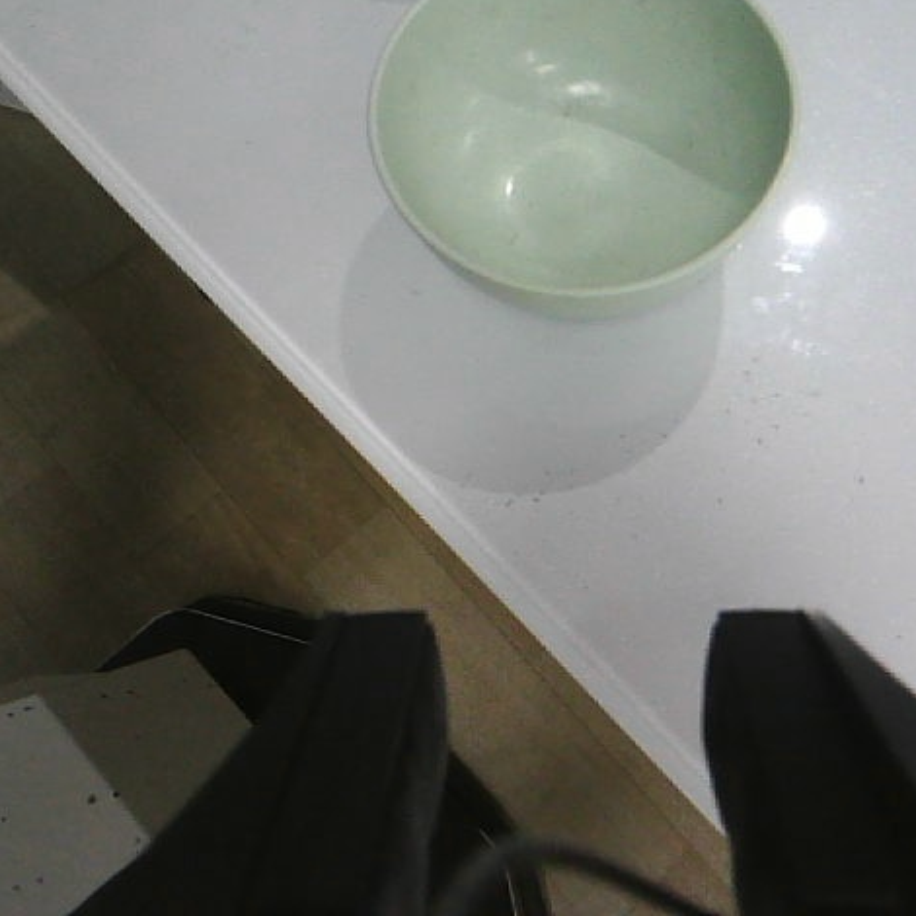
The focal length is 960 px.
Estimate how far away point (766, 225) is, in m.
0.35
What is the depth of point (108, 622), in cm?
125.4
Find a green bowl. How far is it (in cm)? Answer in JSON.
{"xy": [581, 135], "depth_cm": 36.4}
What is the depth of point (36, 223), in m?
1.45
